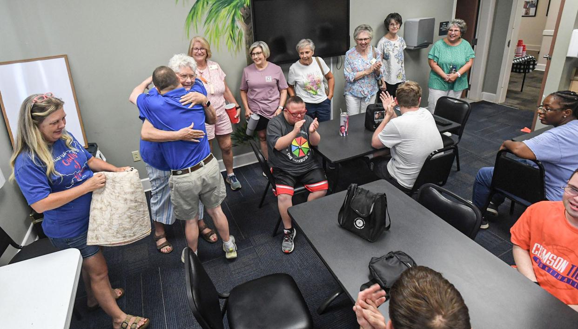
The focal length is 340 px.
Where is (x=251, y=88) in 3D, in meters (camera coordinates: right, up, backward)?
(-0.44, 0.88, -3.90)

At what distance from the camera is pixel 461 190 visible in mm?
3666

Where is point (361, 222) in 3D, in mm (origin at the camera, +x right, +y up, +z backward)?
(398, -321, -1845)

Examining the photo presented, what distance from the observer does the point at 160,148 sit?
2.39 meters

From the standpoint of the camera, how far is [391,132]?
2.70 m

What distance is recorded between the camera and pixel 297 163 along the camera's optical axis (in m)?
2.95

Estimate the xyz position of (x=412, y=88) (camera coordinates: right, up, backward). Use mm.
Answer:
(983, 607, -2678)

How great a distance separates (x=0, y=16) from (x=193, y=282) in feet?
10.5

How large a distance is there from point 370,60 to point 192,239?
3033 mm

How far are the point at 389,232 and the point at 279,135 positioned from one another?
1.34 m

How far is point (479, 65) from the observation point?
6219mm

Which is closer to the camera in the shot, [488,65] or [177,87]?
[177,87]

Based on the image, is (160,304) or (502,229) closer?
(160,304)

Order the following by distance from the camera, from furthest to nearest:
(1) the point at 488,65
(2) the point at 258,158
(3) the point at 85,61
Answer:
1. (1) the point at 488,65
2. (3) the point at 85,61
3. (2) the point at 258,158

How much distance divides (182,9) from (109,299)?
2943 mm

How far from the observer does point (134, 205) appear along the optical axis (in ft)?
6.46

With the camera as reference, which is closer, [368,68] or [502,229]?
[502,229]

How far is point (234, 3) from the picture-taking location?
387 cm

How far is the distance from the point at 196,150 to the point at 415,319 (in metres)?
1.81

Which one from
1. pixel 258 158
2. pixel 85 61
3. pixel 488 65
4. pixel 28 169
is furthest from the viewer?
pixel 488 65

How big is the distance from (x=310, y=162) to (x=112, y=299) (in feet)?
5.93

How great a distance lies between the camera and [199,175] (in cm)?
238

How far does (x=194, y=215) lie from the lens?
2.57 metres
